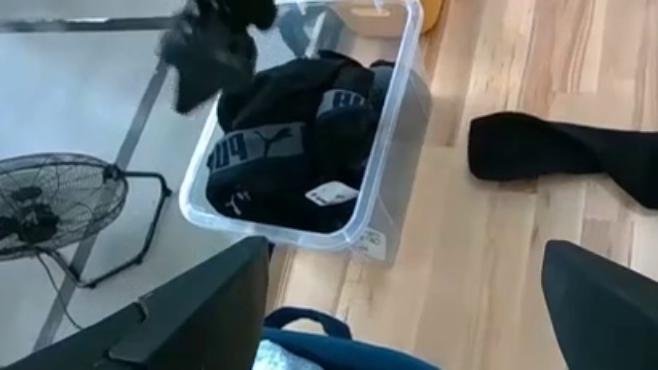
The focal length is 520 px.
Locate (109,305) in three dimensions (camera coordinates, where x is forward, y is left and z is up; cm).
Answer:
(177.5, 72.9, -40.1)

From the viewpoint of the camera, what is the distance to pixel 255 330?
3.84 inches

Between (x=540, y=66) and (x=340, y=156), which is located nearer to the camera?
(x=340, y=156)

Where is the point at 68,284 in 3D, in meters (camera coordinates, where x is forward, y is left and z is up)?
(1.885, 0.919, -0.351)

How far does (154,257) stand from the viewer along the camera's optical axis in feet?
5.846

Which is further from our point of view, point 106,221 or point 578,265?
point 106,221

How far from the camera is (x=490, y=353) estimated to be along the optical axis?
46.5cm

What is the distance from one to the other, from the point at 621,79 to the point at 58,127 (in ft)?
7.576

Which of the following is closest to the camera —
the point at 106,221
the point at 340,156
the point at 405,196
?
the point at 340,156

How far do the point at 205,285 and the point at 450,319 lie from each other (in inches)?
17.57

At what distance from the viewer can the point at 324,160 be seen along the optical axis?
442 mm

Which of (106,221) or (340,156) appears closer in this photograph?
(340,156)

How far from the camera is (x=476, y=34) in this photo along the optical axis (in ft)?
2.006

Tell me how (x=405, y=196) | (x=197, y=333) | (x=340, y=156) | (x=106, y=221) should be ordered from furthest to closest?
1. (x=106, y=221)
2. (x=405, y=196)
3. (x=340, y=156)
4. (x=197, y=333)

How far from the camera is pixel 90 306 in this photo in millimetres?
1804

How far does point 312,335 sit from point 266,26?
0.760 feet

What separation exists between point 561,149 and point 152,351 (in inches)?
19.76

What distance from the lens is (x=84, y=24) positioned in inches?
100.72

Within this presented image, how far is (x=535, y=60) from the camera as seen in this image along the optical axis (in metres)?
0.566

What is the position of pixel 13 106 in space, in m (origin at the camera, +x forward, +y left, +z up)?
(2.498, 1.468, 0.367)

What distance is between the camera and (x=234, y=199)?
47.0 centimetres

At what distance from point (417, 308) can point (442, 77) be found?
0.890 ft

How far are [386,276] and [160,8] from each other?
2.178 m
